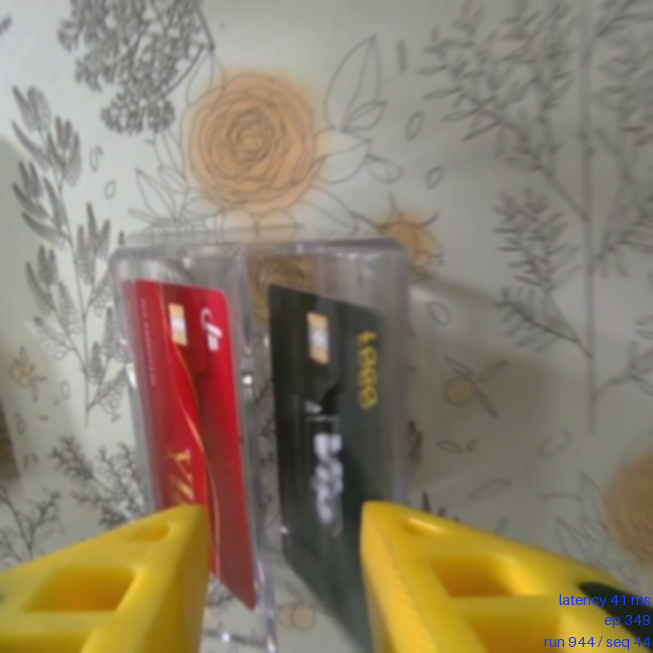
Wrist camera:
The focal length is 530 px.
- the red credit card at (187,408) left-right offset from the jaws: Left 26 mm.
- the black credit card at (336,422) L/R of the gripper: Right.
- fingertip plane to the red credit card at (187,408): 55 mm.
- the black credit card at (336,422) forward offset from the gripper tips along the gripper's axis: 32 mm.
